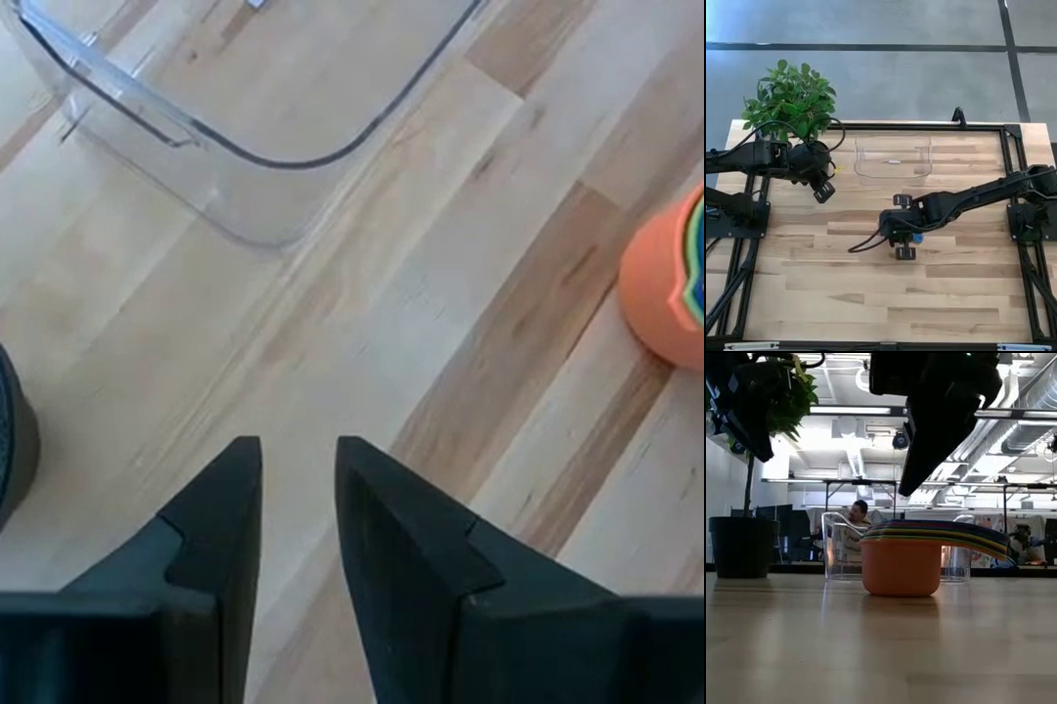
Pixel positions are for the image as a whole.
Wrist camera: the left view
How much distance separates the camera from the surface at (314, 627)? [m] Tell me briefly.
Measured from the camera, the surface at (314, 627) is 0.271 meters away.
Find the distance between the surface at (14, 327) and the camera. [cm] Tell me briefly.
The camera is separated from the surface at (14, 327) by 26.9 centimeters.
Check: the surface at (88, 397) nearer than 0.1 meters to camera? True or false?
false
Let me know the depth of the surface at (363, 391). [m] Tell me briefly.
Looking through the camera, the surface at (363, 391) is about 0.294 meters away.
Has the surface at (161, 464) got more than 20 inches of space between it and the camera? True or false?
false
